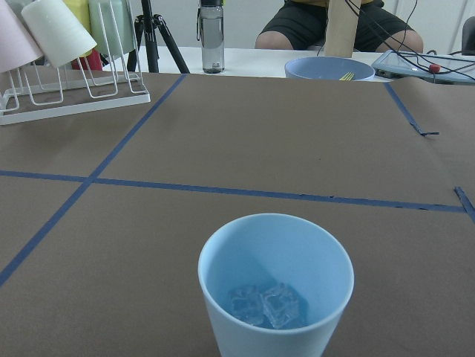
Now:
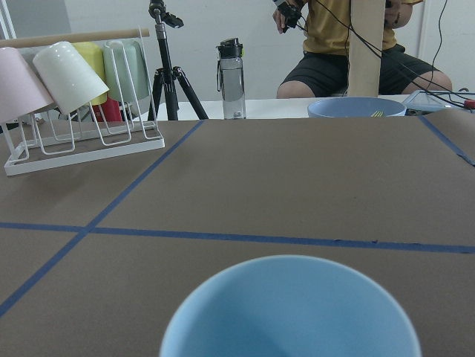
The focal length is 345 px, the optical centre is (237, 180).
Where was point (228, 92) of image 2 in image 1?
[207, 41]
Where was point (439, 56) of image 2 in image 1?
[414, 14]
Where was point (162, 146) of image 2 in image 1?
[148, 100]
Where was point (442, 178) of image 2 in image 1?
[393, 144]
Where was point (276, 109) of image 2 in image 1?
[254, 61]
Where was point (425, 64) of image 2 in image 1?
[400, 22]
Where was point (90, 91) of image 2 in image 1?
[79, 46]
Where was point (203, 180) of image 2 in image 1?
[189, 137]
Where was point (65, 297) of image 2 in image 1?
[83, 237]
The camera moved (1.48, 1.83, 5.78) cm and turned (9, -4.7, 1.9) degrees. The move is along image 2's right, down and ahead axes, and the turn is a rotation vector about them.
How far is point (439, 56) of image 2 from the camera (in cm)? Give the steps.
Same point in image 1: (414, 14)
Lens distortion: small
Without the rotation = (414, 14) rotated by (-9, 4.7, -1.9) degrees = (434, 65)
Disparity in y = 65 − 56 = 9 px, too small to triangulate
Depth ≈ 220.6 cm
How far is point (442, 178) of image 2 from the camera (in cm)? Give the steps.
Same point in image 1: (393, 144)
Lens distortion: small
Without the rotation = (393, 144) rotated by (-9, 4.7, -1.9) degrees = (427, 192)
Disparity in x = 427 − 442 = -15 px
Pixels from centre = 427 − 237 = 190 px
Depth = (focal length × move right − pixels from centre × move ahead) ÷ disparity = (345 × 1.48 − 190 × 5.78) ÷ (-15) = (510.6 − 1098.2) ÷ (-15) = -587.6 ÷ (-15) = 39.2 cm
